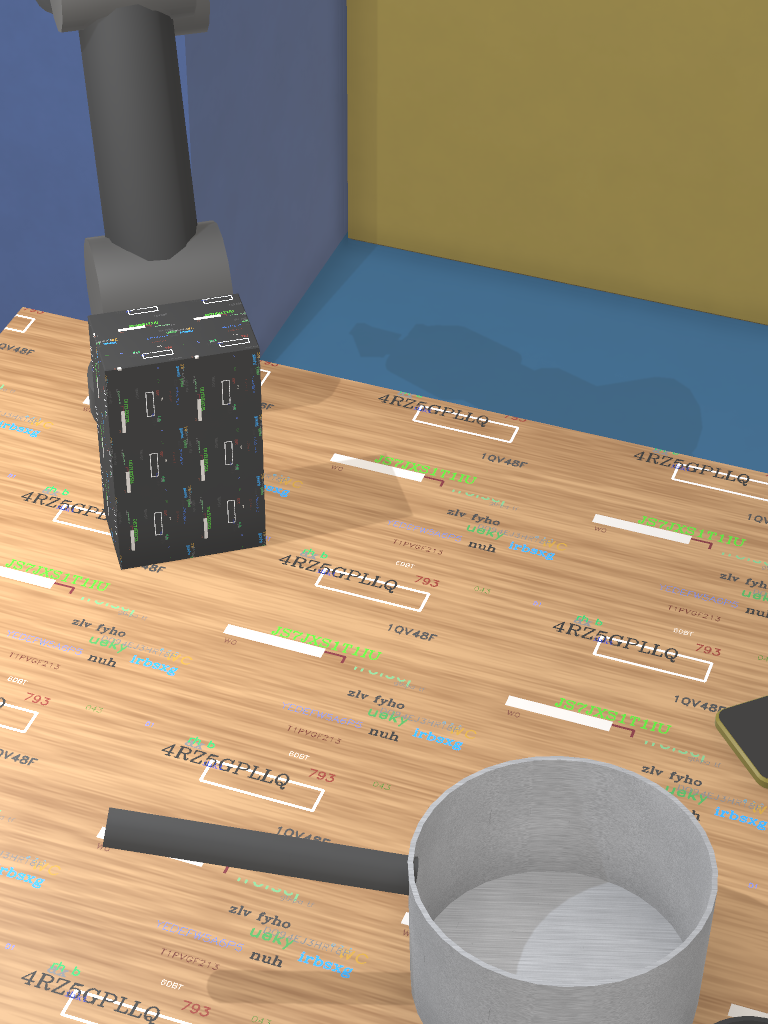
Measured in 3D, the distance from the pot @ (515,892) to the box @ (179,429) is 1.3 feet.
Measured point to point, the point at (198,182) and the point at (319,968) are 4.4 feet apart.
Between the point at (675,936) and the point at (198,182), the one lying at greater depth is the point at (198,182).
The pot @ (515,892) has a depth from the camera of 4.9 feet.
